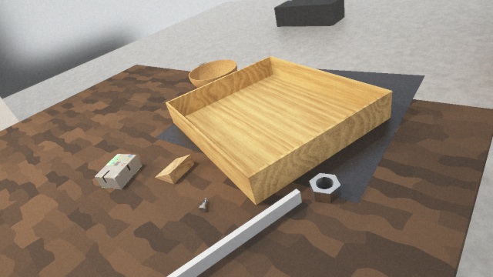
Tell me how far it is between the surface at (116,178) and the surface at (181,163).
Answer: 12.0cm.
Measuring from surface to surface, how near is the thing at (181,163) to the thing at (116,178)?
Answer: 5.1cm.
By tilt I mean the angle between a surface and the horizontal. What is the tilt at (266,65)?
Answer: 90 deg.
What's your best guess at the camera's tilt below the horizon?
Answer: 33 deg.
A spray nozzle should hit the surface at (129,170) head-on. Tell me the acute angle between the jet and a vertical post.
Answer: 89 deg.
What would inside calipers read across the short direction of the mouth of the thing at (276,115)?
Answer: 29.8cm.
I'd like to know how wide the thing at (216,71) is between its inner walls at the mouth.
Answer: 13.1cm.
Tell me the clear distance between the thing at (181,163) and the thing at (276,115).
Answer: 3.0cm.
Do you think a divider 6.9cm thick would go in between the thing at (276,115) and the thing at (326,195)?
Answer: Nope.
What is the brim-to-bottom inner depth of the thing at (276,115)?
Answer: 5.1cm.
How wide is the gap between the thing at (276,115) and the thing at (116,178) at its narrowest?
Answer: 11.1cm.
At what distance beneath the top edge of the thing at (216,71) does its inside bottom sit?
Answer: 4.8cm.
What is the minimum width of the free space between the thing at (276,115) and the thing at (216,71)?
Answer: 0.8cm.
